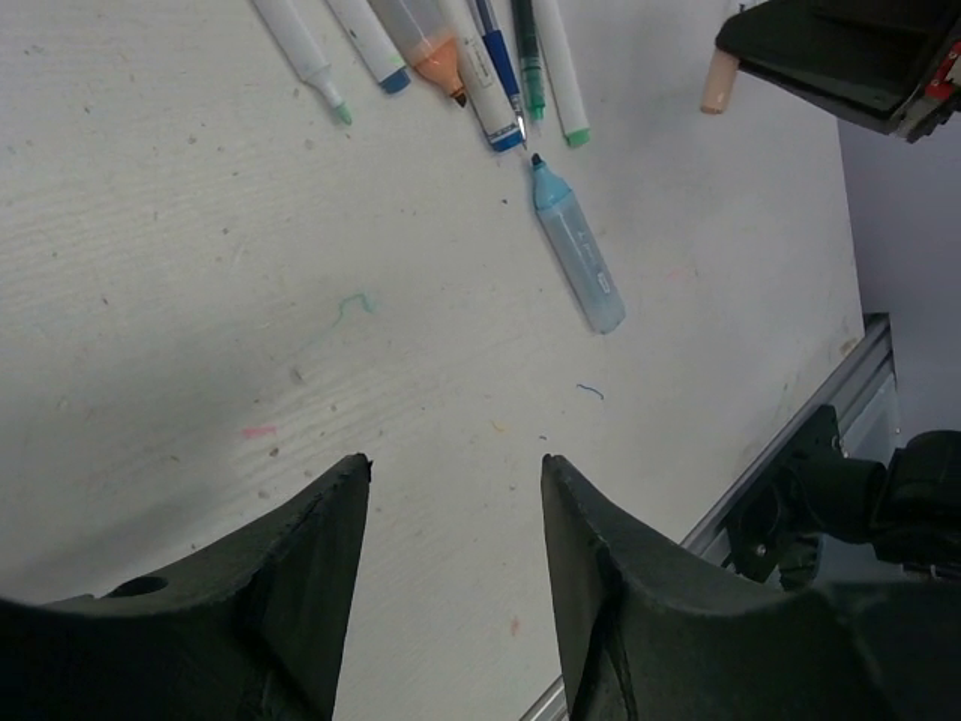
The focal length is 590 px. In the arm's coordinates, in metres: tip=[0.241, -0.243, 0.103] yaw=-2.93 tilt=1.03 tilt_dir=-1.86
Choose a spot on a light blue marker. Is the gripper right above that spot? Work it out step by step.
Light blue marker: pixel (577, 253)
Going straight down, the gripper lands at: (308, 430)
Gap right in the image ~ 0.140 m
Gap up in the image ~ 0.085 m
Image right, in the arm's axes = (cos(yaw), sin(yaw)) = (cos(-2.93), sin(-2.93)) = (-0.978, -0.210)
Image up, in the arm's axes = (-sin(yaw), cos(yaw)) = (0.210, -0.978)
Move = gap right * image right + gap up * image up = 0.140 * (-0.978, -0.210) + 0.085 * (0.210, -0.978) = (-0.119, -0.113) m
New position = tip + move = (0.241, -0.243) + (-0.119, -0.113) = (0.122, -0.356) m
Distance to move = sqrt((-0.119)**2 + (-0.113)**2) = 0.164 m
Lined up (within 0.02 m)? 0.164 >= 0.02, so no
